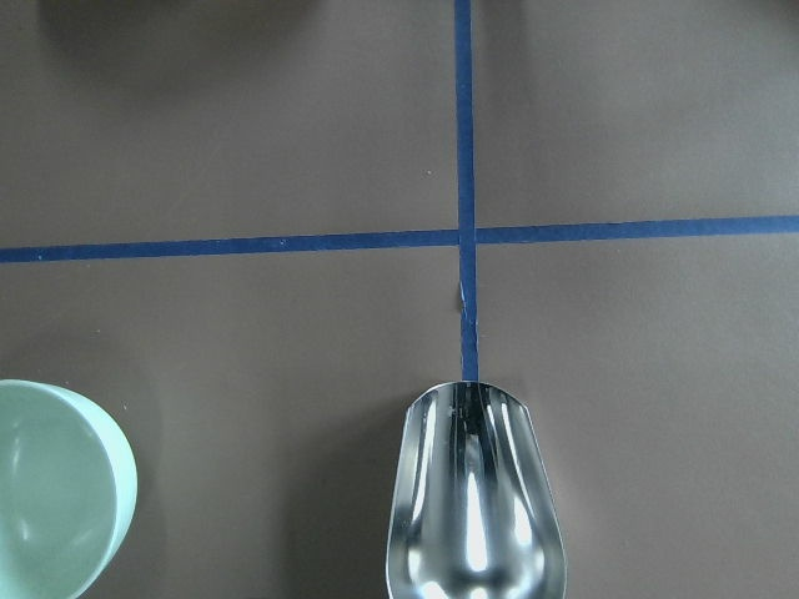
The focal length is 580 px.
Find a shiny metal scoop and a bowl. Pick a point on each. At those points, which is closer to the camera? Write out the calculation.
Shiny metal scoop: at (472, 530), depth: about 32.5 cm
Bowl: at (68, 467), depth: about 37.4 cm
Comparison: 32.5 < 37.4
Closer: shiny metal scoop
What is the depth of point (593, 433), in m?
0.347
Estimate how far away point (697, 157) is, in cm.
34.6
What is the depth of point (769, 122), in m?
0.343
